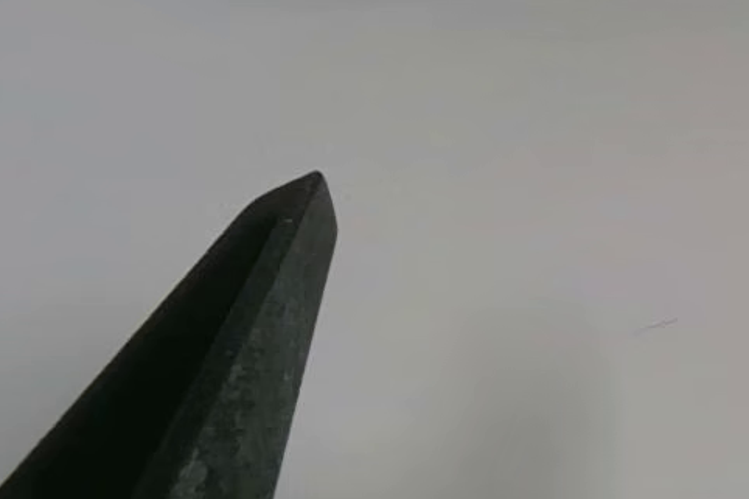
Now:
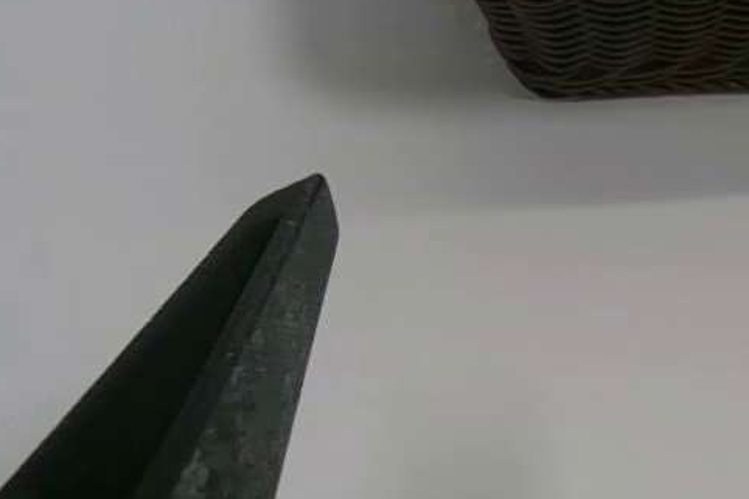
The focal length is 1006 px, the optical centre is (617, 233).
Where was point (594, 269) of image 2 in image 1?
[596, 40]
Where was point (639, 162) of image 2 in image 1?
out of view
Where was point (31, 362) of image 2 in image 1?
[59, 159]
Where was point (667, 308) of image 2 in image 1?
[669, 73]
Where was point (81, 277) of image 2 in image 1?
[96, 76]
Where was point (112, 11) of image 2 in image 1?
out of view
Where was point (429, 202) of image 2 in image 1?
out of view
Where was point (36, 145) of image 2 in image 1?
out of view
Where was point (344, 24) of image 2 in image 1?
out of view
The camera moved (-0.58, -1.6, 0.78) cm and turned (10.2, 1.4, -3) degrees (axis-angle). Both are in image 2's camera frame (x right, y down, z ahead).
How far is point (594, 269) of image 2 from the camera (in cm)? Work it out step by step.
Same point in image 1: (596, 40)
Lens distortion: small
Without the rotation = (596, 40) rotated by (-10.2, -1.4, 3) degrees = (577, 220)
Disparity in y = 220 − 269 = -49 px
Pixels from centre = 220 − 233 = -13 px
Depth = (focal length × move down − pixels from centre × move ahead) ÷ disparity = (1006 × (-1.6) − (-13) × 0.78) ÷ (-49) = (-1609.6 − (-10.14)) ÷ (-49) = -1599.46 ÷ (-49) = 32.6 cm
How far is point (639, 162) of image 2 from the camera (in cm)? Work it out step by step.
Same point in image 1: out of view, so can't triangulate
Depth by eye ≈ 35.2 cm
